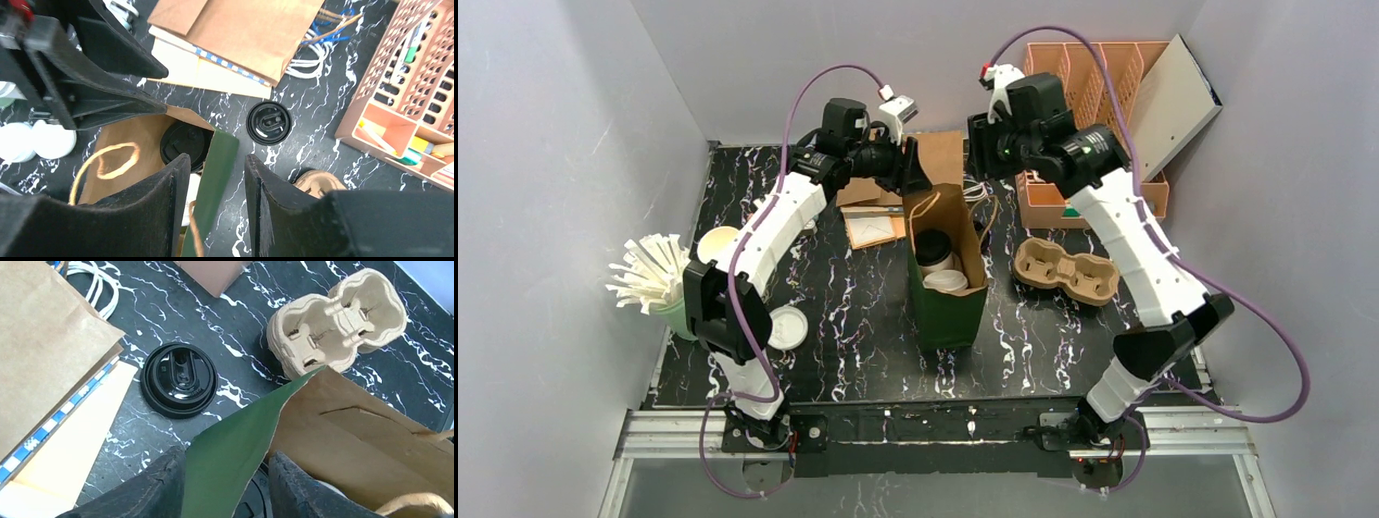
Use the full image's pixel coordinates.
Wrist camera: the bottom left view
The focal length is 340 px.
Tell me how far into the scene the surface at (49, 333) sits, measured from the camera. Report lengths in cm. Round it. 33 centimeters
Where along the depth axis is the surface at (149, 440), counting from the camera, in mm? 387 millimeters
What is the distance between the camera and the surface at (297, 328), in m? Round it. 0.46 meters
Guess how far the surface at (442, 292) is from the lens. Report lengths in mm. 631 millimeters
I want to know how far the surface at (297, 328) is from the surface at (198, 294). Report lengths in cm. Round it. 14 centimeters
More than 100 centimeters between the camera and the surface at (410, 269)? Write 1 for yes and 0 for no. 0
